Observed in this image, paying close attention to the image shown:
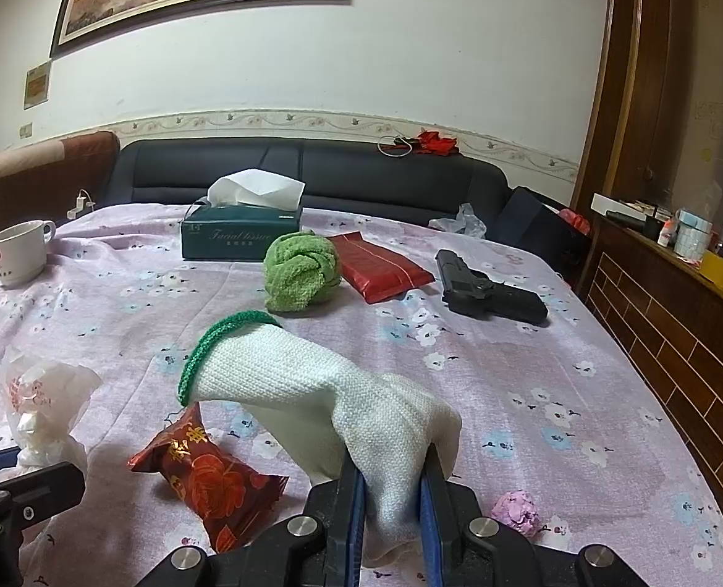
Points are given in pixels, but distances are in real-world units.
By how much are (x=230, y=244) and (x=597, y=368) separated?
41.6 cm

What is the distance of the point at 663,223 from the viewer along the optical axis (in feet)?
2.41

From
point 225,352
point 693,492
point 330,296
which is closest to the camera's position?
point 225,352

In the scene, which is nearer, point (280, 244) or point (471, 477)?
point (471, 477)

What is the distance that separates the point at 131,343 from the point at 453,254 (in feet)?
1.27

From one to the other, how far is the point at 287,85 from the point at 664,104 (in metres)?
1.52

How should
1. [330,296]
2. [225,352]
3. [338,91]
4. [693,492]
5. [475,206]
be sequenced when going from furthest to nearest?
[338,91] > [475,206] > [330,296] > [693,492] > [225,352]

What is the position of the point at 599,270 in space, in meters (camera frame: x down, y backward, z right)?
(-0.099, -1.029, 0.740)

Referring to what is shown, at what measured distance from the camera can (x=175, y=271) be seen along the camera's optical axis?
0.39 meters

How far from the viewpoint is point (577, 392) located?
0.27 meters

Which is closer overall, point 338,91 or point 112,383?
point 112,383

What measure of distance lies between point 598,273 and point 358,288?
0.98 metres

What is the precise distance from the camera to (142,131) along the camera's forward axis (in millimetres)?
1632

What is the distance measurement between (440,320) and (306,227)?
0.903ft

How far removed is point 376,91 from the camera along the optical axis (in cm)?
150.3

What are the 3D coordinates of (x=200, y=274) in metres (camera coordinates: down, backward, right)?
(-0.026, -0.395, -0.178)

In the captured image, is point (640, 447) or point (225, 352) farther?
point (640, 447)

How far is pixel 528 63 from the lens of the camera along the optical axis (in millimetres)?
1352

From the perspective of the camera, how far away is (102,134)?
1526mm

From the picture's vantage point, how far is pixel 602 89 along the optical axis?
3.606 ft

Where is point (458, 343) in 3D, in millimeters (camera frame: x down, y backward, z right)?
(41, -304, 80)

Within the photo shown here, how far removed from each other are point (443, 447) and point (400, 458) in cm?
1.9

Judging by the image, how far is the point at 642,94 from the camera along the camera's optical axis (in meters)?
0.89
